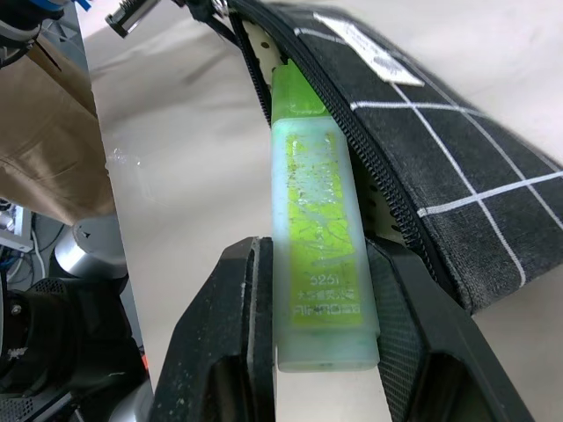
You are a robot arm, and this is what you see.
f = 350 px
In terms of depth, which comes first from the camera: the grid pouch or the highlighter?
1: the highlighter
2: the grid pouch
1

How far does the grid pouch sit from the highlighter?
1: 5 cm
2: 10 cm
1

